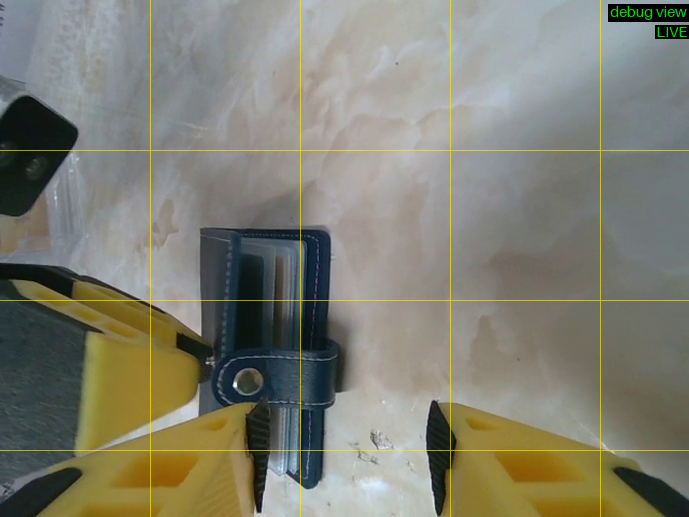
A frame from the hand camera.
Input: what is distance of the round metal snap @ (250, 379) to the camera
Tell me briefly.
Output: 14.8 cm or so.
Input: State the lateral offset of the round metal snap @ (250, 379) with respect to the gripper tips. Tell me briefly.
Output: I'd say 3.4 cm left.
